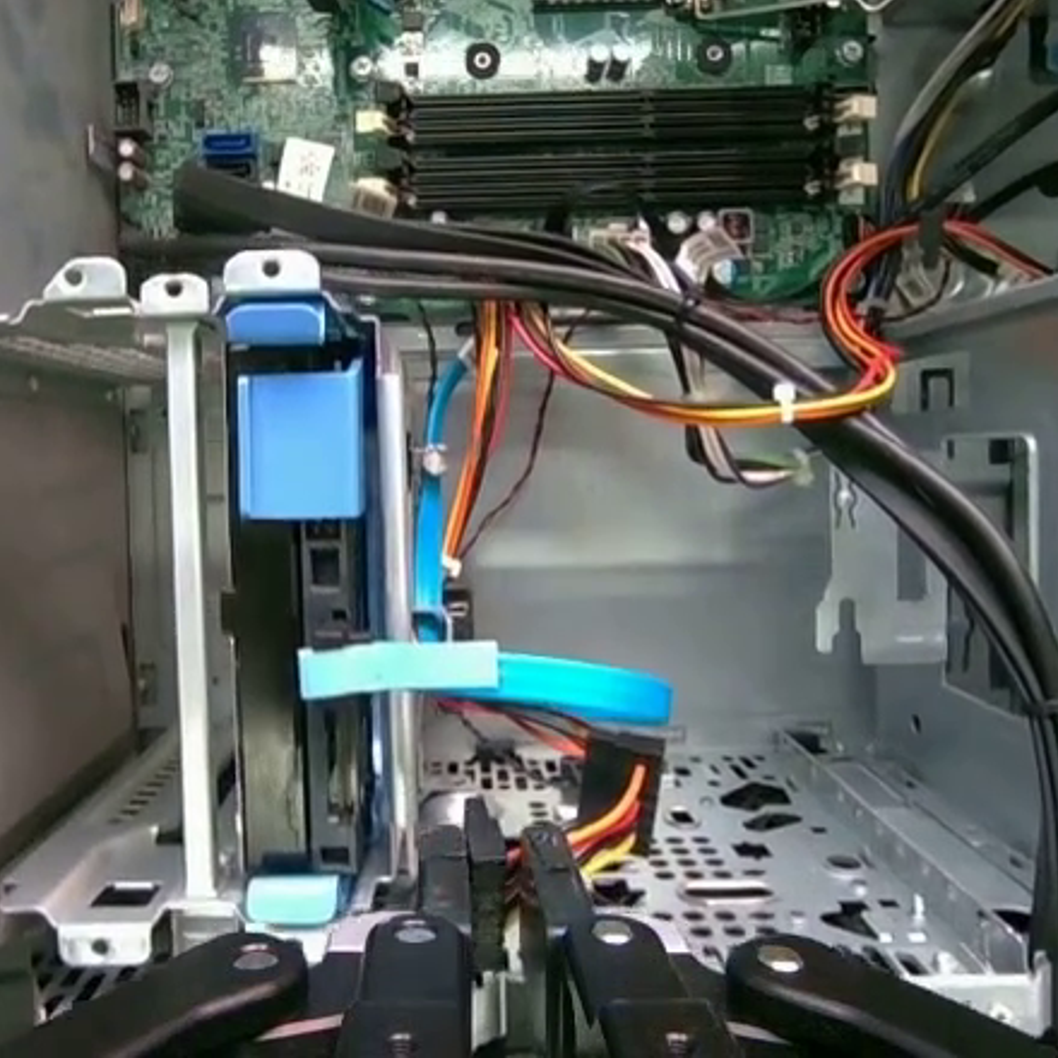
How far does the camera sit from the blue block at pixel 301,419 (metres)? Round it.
The depth is 0.17 m.

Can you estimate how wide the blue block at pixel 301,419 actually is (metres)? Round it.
Best guess: 0.02 m.

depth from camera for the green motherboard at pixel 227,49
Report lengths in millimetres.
It's 308 mm away.

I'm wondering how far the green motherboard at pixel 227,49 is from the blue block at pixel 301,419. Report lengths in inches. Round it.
Around 8 in.

